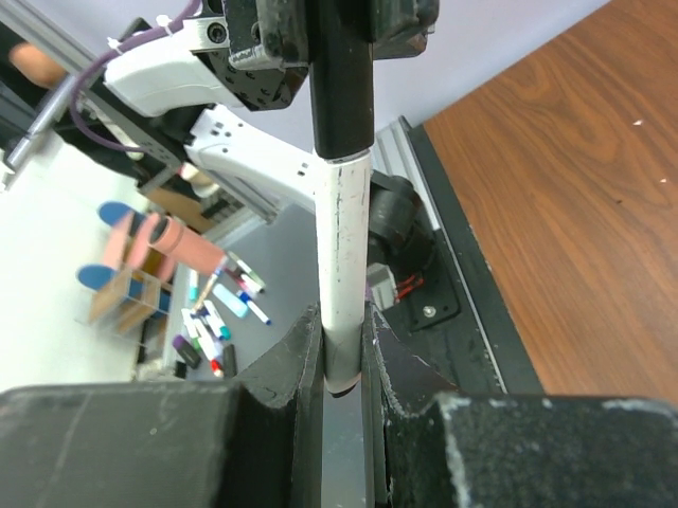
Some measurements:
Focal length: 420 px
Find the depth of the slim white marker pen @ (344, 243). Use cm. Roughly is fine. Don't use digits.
Ten centimetres
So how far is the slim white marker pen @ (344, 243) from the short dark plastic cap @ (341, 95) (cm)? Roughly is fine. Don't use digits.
Four centimetres
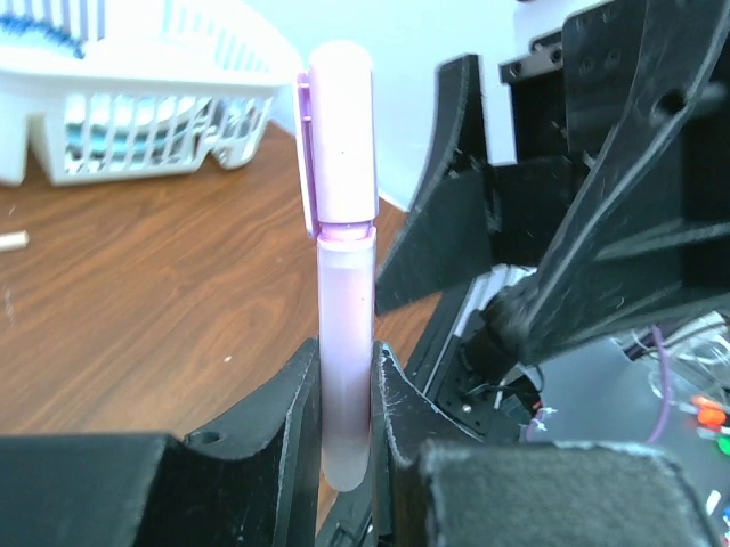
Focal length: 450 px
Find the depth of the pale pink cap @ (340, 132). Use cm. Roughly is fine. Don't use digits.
Ten centimetres
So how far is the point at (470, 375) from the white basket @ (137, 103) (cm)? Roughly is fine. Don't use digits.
Forty-nine centimetres
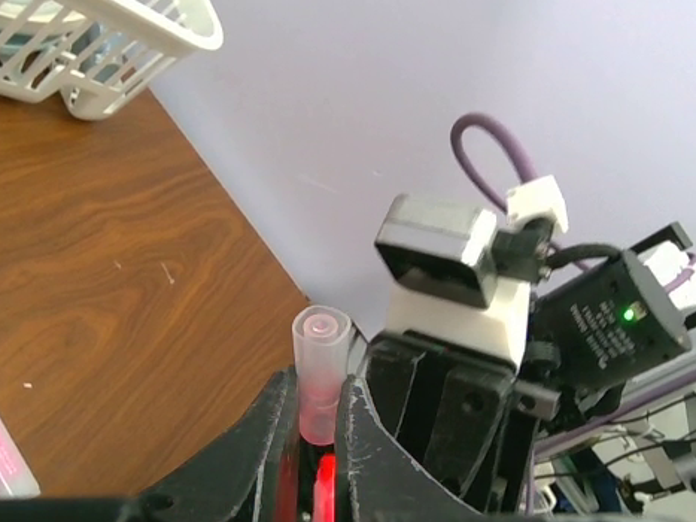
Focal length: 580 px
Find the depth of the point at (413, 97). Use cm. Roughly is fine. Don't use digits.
Seventy-six centimetres
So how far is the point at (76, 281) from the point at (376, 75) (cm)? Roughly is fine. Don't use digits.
Forty-six centimetres
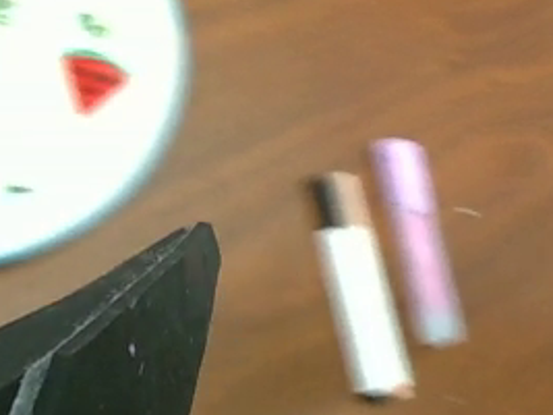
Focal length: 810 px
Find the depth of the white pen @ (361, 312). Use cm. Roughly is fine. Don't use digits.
Forty-three centimetres
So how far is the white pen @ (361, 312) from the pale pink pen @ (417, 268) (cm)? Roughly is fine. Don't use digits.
Four centimetres
